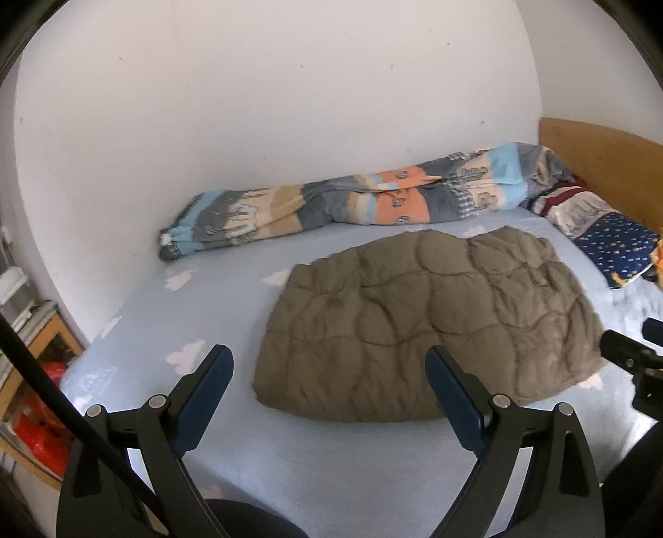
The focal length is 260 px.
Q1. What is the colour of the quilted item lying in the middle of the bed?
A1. It is greyish brown.

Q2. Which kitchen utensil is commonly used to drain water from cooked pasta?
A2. A colander.

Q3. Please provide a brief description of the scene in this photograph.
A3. A bed against a plain wall holds a quilted cover, a long patterned bundle of fabric and a pillow, with black gripper jaws visible in the foreground.

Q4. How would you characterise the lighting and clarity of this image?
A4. The image is fairly evenly lit and reasonably clear.

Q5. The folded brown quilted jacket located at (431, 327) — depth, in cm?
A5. 28.2 cm

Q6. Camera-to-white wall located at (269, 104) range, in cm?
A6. 104.2 cm

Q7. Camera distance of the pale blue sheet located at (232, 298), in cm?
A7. 59.1 cm

